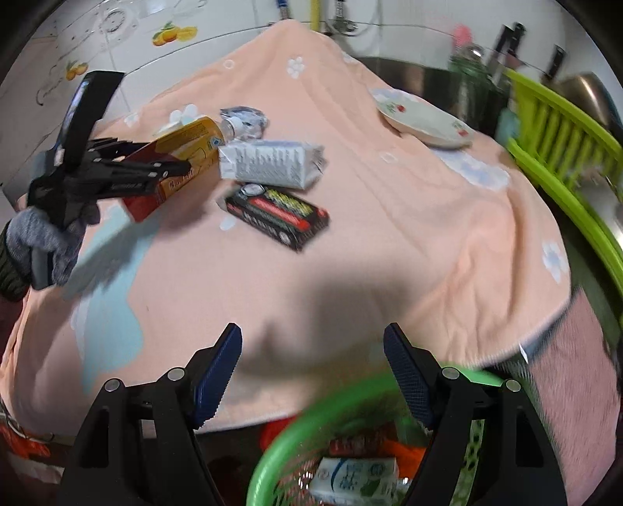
### I want to know how far the point at <317, 360> is from the camera. Report lengths in centimetres.
17.1

### What distance separates the point at <116, 276> from the camera? Report lengths in centimetres.
22.0

### Depth to the point at <432, 118>, please. Report lengths in centimetres.
36.3

### Depth estimate for the point at <361, 410>, please. Report lengths in centimetres.
18.3

